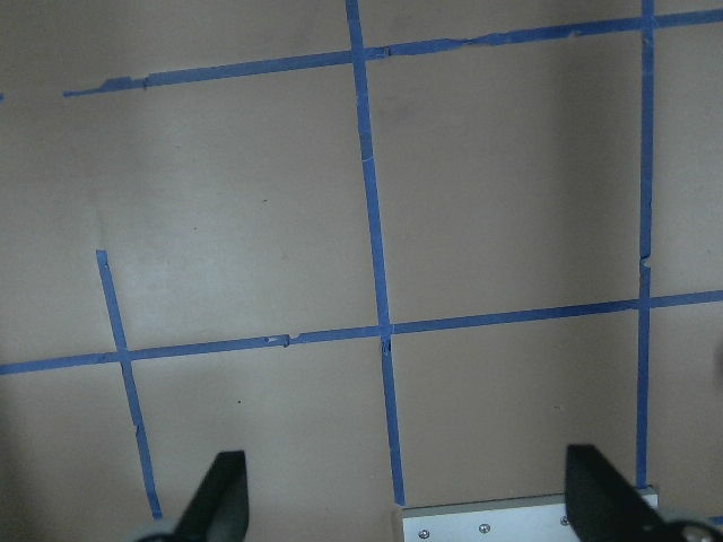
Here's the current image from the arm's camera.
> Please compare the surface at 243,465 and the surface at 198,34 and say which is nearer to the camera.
The surface at 243,465.
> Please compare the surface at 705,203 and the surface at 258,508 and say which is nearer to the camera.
The surface at 705,203.
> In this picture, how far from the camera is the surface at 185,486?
52.6 centimeters.
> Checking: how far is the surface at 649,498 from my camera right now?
52.0 centimeters.
